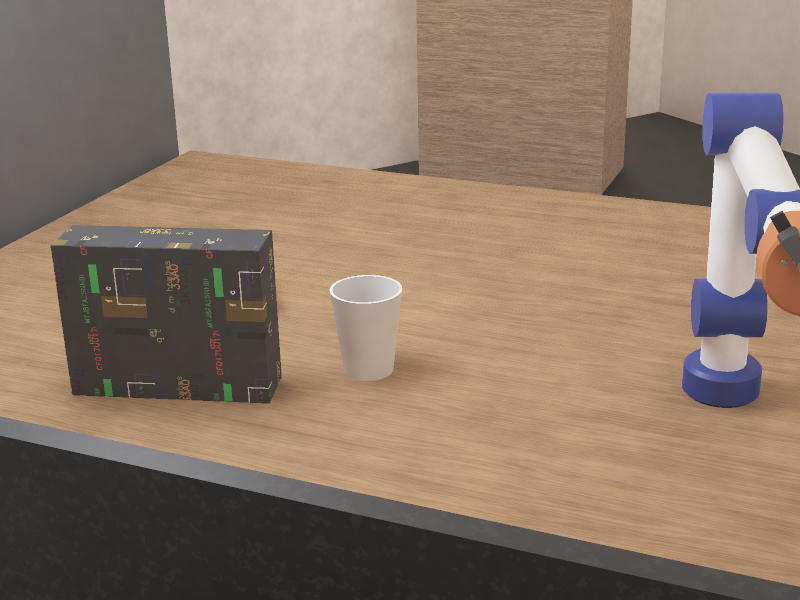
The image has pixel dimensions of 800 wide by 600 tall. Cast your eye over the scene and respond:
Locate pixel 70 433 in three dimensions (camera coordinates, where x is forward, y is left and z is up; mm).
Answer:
(753, 203, -82)

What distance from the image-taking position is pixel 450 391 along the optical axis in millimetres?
1290

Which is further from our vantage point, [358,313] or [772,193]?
[358,313]

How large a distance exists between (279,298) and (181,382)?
27.6 centimetres

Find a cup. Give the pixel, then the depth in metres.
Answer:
(367, 324), 1.279 metres

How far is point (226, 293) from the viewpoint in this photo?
1.227 metres

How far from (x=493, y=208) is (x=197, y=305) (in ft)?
2.261

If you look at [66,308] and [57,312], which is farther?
[57,312]

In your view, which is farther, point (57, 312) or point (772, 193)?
point (57, 312)

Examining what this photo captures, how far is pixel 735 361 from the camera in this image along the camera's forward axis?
4.065ft

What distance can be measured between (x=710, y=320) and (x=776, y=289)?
26.1 cm

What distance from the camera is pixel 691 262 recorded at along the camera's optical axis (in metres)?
1.606

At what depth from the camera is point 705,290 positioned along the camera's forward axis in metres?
1.217

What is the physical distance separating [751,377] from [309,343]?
0.491 meters

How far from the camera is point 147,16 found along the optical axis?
200.6 centimetres

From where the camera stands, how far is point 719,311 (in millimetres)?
1211

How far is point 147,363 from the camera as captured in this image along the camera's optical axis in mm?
1271

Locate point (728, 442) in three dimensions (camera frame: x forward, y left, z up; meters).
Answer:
(1.182, -0.318, -0.138)
